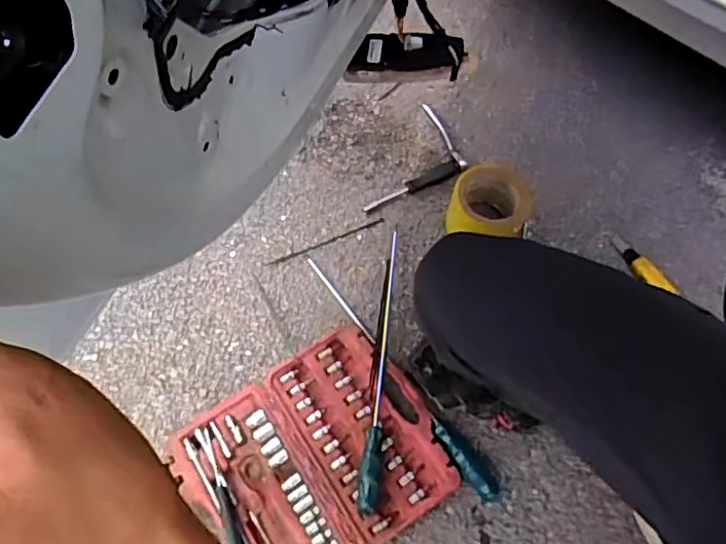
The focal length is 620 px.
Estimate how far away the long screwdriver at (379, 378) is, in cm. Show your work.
Edges: (391, 237), (378, 513)
Actual size parallel to the image plane ≈ 38.3 cm
Size in pixels = √((391 − 378)² + (513 − 237)²) = 276 px
Distance from the camera = focal length × actual size / size in pixels = 620 × 38.3 / 276 = 86.0 cm
